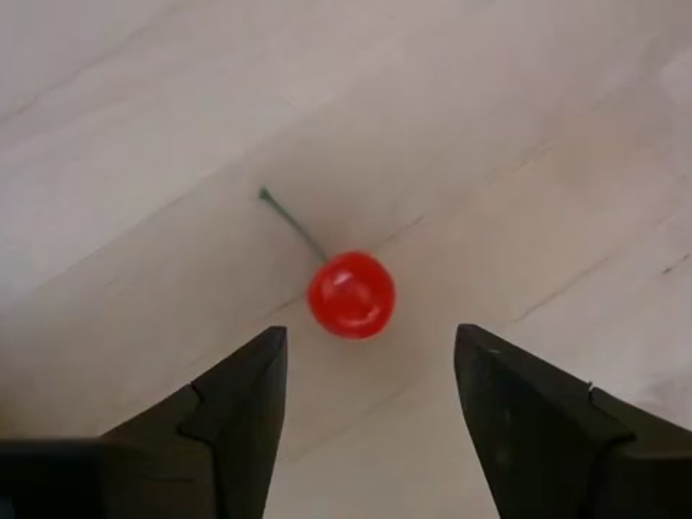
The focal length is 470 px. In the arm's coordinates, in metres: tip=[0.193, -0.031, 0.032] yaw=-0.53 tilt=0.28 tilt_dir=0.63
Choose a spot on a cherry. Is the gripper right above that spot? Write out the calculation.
Cherry: pixel (352, 294)
Going straight down, the gripper lands at: (342, 325)
Offset right in the image: about 0.003 m
Offset up in the image: about 0.010 m
Image right, in the arm's axes = (cos(yaw), sin(yaw)) = (cos(-0.53), sin(-0.53)) = (0.863, -0.506)
Image up, in the arm's axes = (-sin(yaw), cos(yaw)) = (0.506, 0.863)
Move = offset right * image right + offset up * image up = 0.003 * (0.863, -0.506) + 0.010 * (0.506, 0.863) = (0.008, 0.007) m
New position = tip + move = (0.193, -0.031) + (0.008, 0.007) = (0.201, -0.024) m
Length of the move = sqrt(0.008^2 + 0.007^2) = 0.011 m
Lined up (within 0.02 m)? 0.011 < 0.02, so yes
